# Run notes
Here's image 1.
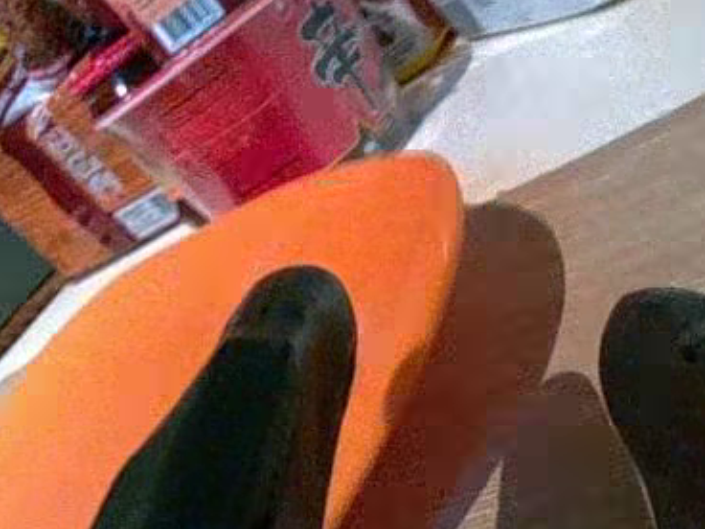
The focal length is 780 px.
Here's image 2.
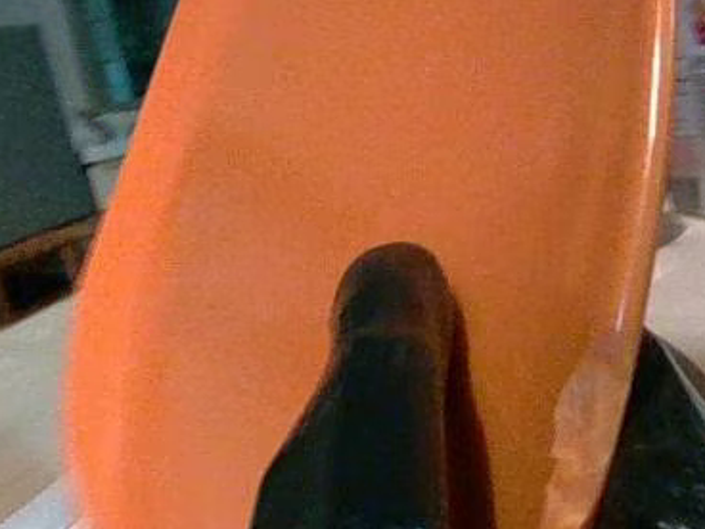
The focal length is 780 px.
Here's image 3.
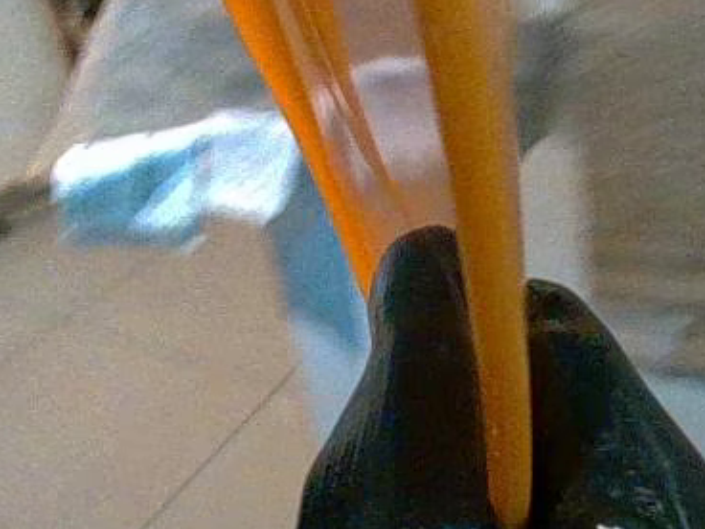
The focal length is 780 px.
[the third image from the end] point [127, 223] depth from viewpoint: 52.7 cm
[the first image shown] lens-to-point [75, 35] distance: 47.7 cm
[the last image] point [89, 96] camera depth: 40.5 cm
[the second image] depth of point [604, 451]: 5.9 cm
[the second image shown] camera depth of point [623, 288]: 6.3 cm
